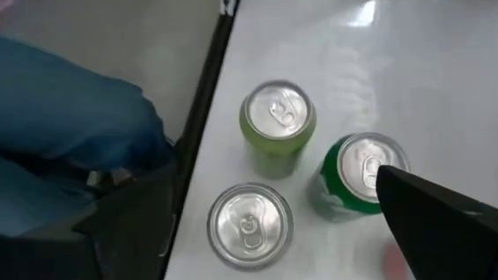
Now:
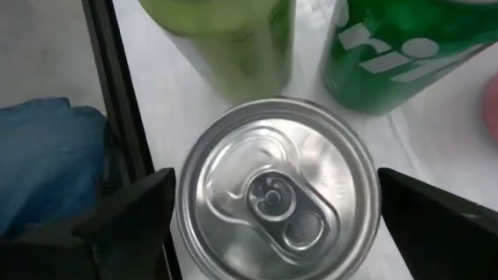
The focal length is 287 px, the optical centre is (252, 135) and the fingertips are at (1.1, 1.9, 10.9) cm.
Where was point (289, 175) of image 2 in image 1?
[258, 219]
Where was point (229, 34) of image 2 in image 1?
[269, 152]
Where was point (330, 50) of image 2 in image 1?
[315, 176]
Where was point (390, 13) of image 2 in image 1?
[330, 180]
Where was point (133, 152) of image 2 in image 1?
[184, 163]
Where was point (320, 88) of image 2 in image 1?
[305, 189]
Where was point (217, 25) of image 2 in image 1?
[266, 148]
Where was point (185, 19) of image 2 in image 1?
[255, 140]
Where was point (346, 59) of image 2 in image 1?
[316, 186]
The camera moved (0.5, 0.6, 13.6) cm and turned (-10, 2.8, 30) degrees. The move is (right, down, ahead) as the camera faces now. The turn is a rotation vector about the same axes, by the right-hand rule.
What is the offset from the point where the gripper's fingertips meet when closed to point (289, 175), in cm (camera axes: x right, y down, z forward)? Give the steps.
In image 1: (258, 219)
Lens distortion: small
Corrected for the turn = (258, 219) rotated by (10, -2.8, -30) degrees = (272, 159)
Shift in x = 272 - 289 = -17 px
Pixels from centre = 272 - 252 = 20 px
Depth = (focal length · move right - pixels from centre · move ahead) / shift = (287 · 0.5 - 20 · 13.6) / (-17) = (143.5 - 272) / (-17) = -128.5 / (-17) = 7.6 cm
Right of the camera = (x - centre x) · depth / focal length = (289 - 252) · 7.6 / 287 = 1.0 cm
Down from the camera = (y - centre y) · depth / focal length = (175 - 135) · 7.6 / 287 = 1.1 cm
Offset = (right, down, depth) - fingertips = (1.0, 1.1, 7.6) - (1.1, 1.9, 10.9) = (-0.1, -0.8, -3.3) cm
Would closing now pinch that exact spot? no
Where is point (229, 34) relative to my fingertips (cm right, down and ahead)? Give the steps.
In image 1: (269, 152)
Lens distortion: small
Corrected for the turn = (269, 152) rotated by (10, -2.8, -30) degrees = (249, 97)
Shift in y = 97 - 34 = 63 px
Pixels from centre = 97 - 135 = -38 px
Depth = (focal length · move down - pixels from centre · move ahead) / shift = (287 · 0.6 - (-38) · 13.6) / 63 = (172.2 - (-516.8)) / 63 = 689 / 63 = 10.9 cm
Right of the camera = (x - centre x) · depth / focal length = (229 - 252) · 10.9 / 287 = -0.9 cm
Down from the camera = (y - centre y) · depth / focal length = (34 - 135) · 10.9 / 287 = -3.8 cm
Offset = (right, down, depth) - fingertips = (-0.9, -3.8, 10.9) - (1.1, 1.9, 10.9) = (-2.0, -5.7, 0.0) cm
Would closing now pinch that exact spot? no
